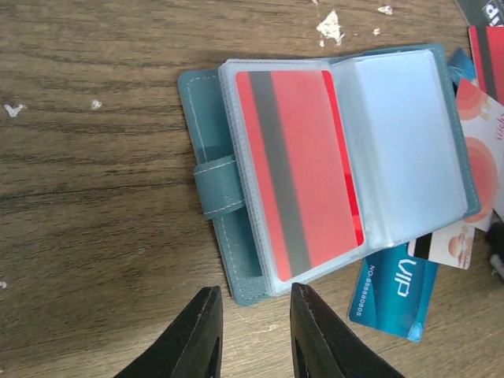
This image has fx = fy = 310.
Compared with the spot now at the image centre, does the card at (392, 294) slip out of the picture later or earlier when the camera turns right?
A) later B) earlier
A)

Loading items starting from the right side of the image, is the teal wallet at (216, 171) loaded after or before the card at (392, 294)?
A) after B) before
A)

